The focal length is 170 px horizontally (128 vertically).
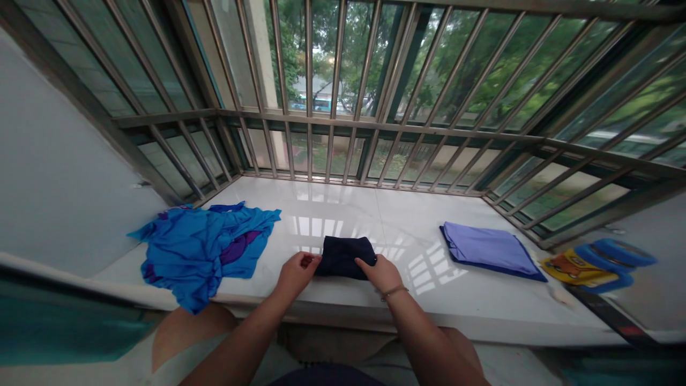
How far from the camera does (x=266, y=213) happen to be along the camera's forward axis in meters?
0.684

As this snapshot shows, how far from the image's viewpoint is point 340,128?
771 mm

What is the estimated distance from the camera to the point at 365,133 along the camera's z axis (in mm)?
785

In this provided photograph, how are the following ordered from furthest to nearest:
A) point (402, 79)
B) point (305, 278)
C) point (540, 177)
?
point (540, 177) → point (402, 79) → point (305, 278)

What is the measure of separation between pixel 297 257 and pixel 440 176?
0.868m

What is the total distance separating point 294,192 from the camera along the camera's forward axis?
109.6 centimetres

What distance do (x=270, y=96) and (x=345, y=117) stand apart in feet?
5.416

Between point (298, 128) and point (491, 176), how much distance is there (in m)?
1.077

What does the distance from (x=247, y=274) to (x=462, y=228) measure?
0.795m

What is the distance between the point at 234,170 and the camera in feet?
3.102

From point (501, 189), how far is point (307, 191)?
1162 mm

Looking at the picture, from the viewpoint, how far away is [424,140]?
0.776 m

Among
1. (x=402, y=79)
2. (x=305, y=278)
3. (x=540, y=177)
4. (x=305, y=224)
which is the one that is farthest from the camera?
(x=305, y=224)

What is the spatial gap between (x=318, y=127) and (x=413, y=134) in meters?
0.437

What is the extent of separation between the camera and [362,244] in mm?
548

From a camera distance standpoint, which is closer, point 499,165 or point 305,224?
point 499,165

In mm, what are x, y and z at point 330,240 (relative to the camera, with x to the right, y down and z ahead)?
(-24, 228, 549)

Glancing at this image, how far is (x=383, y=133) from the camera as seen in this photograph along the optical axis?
2.480 ft

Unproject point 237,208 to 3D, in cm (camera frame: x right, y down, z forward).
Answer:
(-43.0, 11.5, 71.1)

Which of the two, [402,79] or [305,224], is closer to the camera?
[402,79]

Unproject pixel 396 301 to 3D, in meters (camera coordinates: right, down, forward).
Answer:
(0.123, 0.317, 0.351)

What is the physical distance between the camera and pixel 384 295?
14.80 inches

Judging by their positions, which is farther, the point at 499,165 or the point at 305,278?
the point at 499,165
